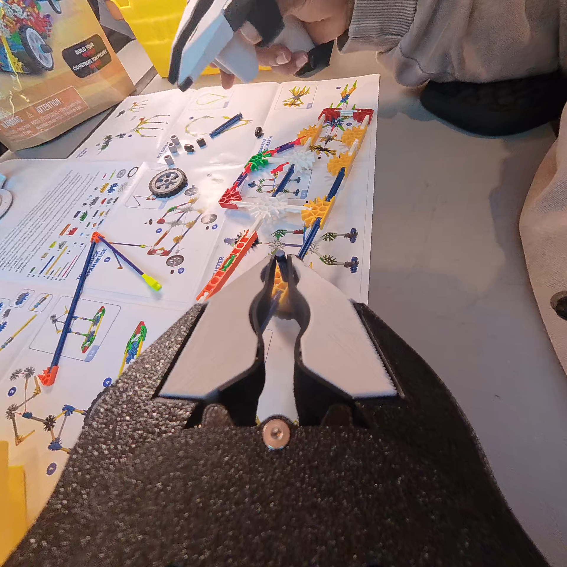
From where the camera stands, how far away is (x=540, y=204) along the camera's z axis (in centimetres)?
17.6

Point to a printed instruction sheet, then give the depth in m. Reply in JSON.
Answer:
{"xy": [92, 199], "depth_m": 0.300}

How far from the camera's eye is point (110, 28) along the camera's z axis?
1.88m

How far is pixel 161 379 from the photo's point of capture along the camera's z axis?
0.07 meters

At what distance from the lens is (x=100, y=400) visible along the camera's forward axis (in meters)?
0.17

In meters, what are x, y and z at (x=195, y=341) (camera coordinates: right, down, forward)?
(-0.029, 0.019, 0.079)

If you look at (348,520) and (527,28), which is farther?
(527,28)

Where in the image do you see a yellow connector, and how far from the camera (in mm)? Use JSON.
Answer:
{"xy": [280, 283], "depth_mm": 166}

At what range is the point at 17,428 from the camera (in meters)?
0.18

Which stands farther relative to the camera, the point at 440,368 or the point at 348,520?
the point at 440,368

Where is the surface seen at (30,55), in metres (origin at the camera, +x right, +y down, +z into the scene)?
(-0.354, -0.319, 0.333)

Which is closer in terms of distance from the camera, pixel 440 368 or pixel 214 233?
pixel 440 368

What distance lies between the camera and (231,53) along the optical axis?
8.48 inches

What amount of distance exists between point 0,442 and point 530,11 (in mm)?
516

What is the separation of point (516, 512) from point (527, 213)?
0.647 feet

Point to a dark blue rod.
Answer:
(281,266)

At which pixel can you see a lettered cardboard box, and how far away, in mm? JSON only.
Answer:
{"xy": [46, 76], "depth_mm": 351}

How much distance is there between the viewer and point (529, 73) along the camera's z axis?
23.8 cm

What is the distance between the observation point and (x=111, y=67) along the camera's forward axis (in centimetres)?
39.7

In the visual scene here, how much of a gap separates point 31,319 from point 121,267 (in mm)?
92
